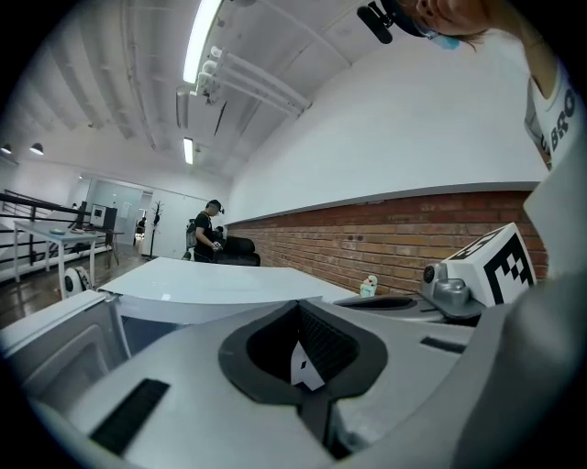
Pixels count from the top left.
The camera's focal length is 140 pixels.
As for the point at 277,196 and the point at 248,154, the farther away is the point at 248,154.
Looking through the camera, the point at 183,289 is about 0.17 meters away.
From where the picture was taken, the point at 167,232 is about 3.15 meters away.
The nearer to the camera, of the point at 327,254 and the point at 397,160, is the point at 397,160.
